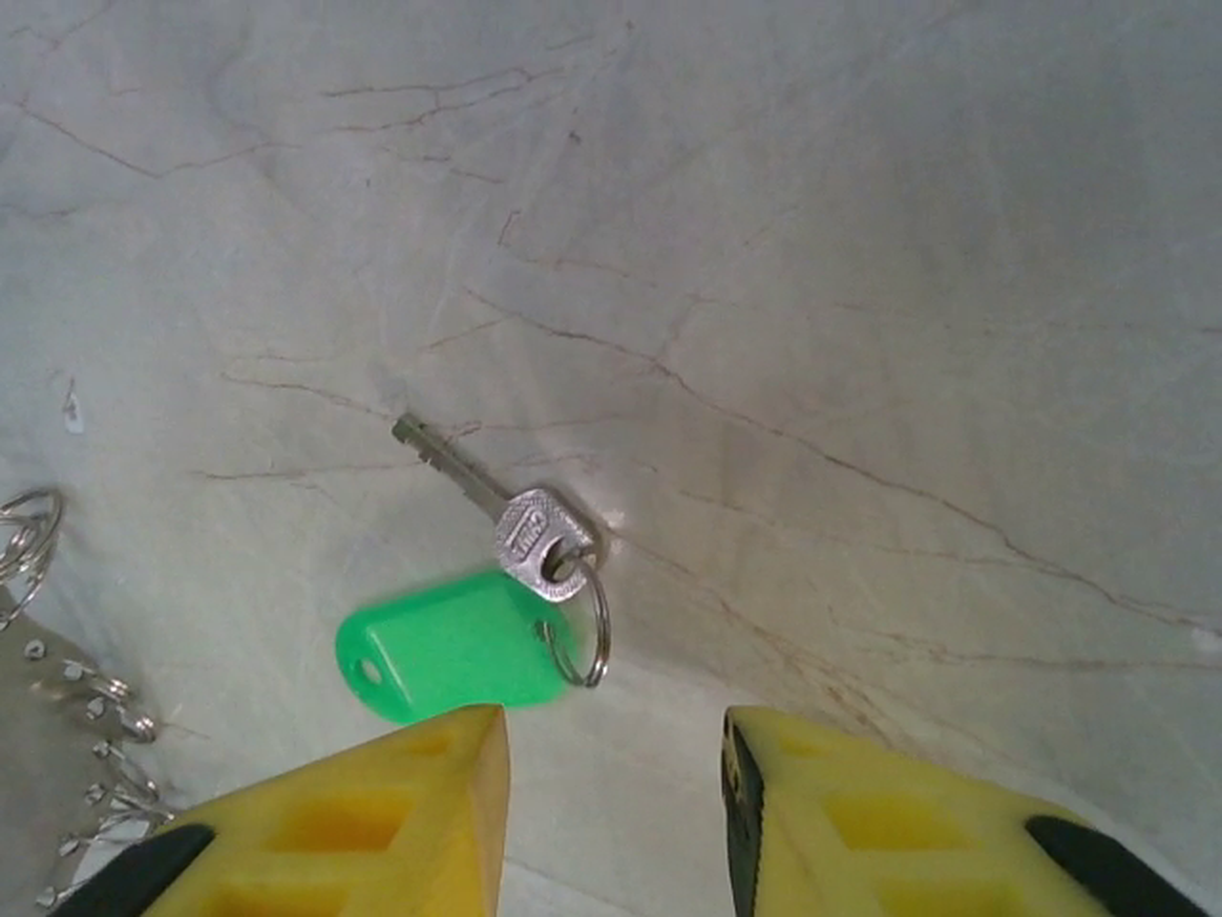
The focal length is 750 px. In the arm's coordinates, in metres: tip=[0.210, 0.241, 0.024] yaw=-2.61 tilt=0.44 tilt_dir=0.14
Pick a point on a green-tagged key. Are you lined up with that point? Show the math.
Green-tagged key: pixel (526, 524)
Where the gripper would land: (654, 682)
Gap right in the picture ~ -0.019 m
Gap up in the picture ~ 0.021 m
Picture right, in the arm's axes = (cos(yaw), sin(yaw)) = (cos(-2.61), sin(-2.61)) = (-0.862, -0.507)
Picture up, in the arm's axes = (-sin(yaw), cos(yaw)) = (0.507, -0.862)
Move = gap right * picture right + gap up * picture up = -0.019 * (-0.862, -0.507) + 0.021 * (0.507, -0.862) = (0.027, -0.008) m
Target = tip + move = (0.210, 0.241) + (0.027, -0.008) = (0.237, 0.233) m
Length of the move = sqrt(0.027**2 + (-0.008)**2) = 0.028 m
Lined up (within 0.02 m)? 0.028 >= 0.02, so no
